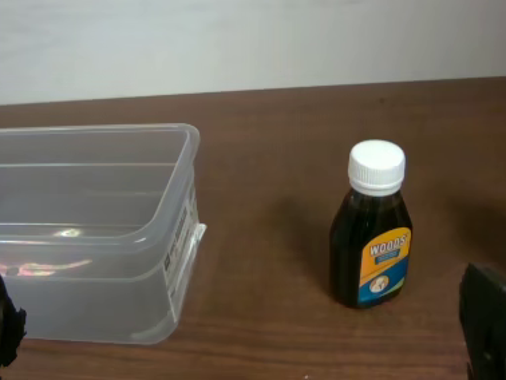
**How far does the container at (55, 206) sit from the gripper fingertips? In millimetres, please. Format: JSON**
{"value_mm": 331}

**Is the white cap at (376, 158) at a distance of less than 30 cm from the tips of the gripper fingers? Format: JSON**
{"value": true}

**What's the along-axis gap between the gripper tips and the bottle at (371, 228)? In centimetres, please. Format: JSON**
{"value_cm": 13.8}

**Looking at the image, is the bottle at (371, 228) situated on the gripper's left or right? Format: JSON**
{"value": "right"}

